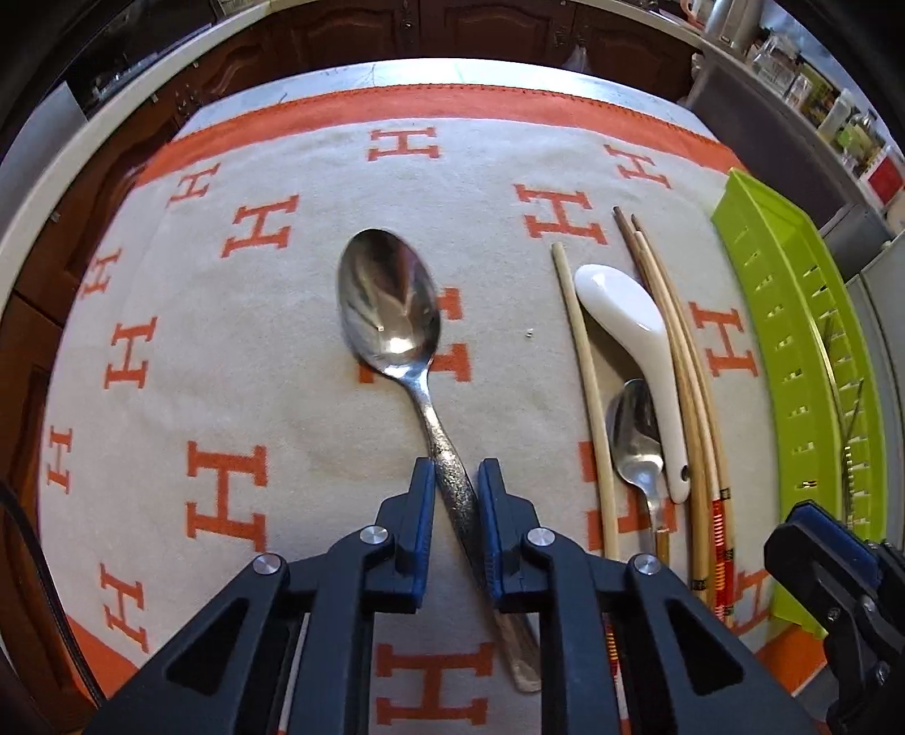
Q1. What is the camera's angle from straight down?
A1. 21°

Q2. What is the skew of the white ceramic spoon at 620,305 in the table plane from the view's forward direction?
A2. 28°

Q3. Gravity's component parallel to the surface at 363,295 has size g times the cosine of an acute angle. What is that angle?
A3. 72°

